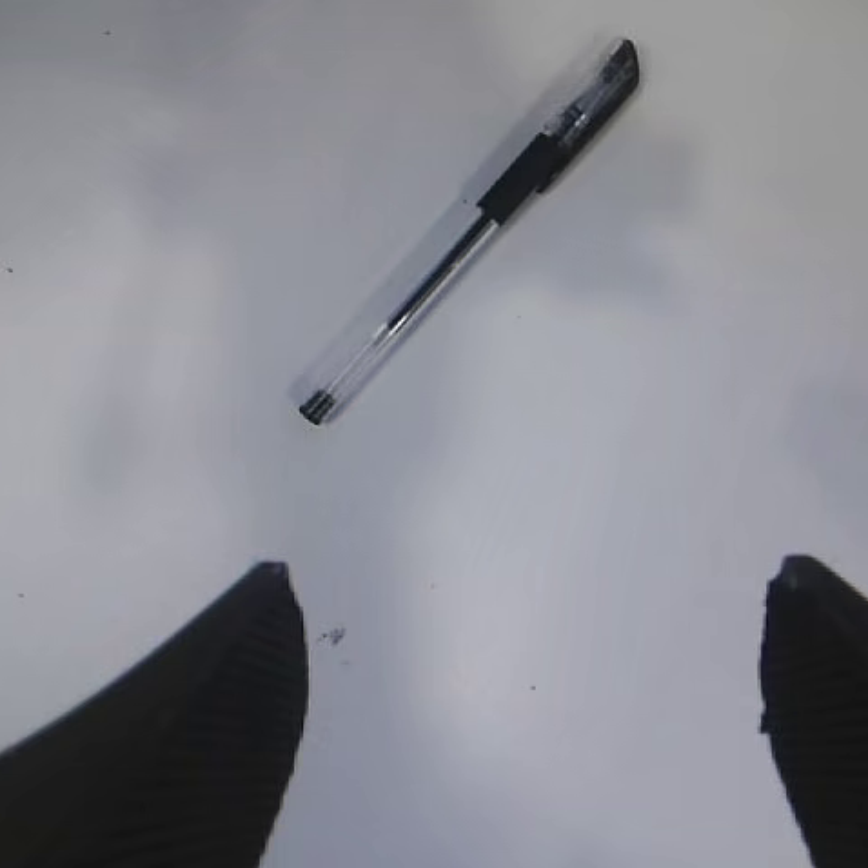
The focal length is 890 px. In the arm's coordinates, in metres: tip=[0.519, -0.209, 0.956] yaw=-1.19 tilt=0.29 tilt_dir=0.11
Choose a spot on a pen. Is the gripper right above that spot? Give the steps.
Pen: at (611, 86)
Where the gripper would land: (481, 402)
Offset right in the image ≈ 0.041 m
Offset up in the image ≈ 0.096 m
Image right, in the arm's axes = (cos(yaw), sin(yaw)) = (cos(-1.19), sin(-1.19)) = (0.372, -0.928)
Image up, in the arm's axes = (-sin(yaw), cos(yaw)) = (0.928, 0.372)
Move = offset right × image right + offset up × image up = 0.041 × (0.372, -0.928) + 0.096 × (0.928, 0.372) = (0.104, -0.002) m
Target = tip + move = (0.519, -0.209) + (0.104, -0.002) = (0.623, -0.211) m
Distance to move = √(0.104² + (-0.002)²) = 0.104 m
Lined up (within 0.02 m)? 0.104 ≥ 0.02, so no
